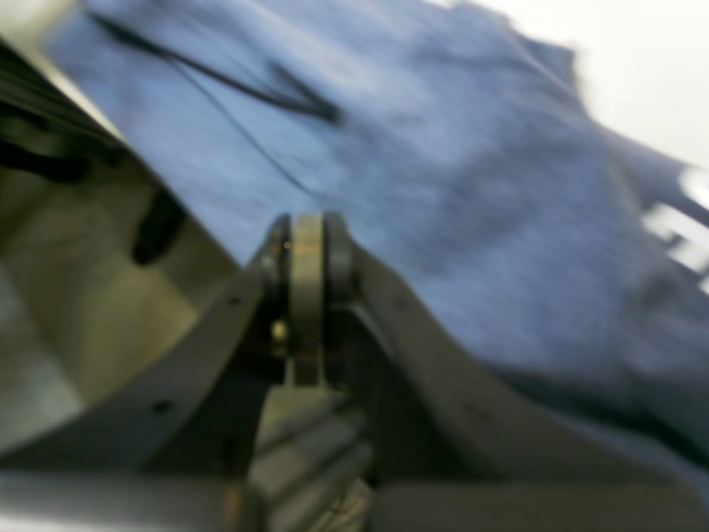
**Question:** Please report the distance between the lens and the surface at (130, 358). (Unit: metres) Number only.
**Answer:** 1.17

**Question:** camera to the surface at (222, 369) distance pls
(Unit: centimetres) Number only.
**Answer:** 6

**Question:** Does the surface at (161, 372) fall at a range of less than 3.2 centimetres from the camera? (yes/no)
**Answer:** no

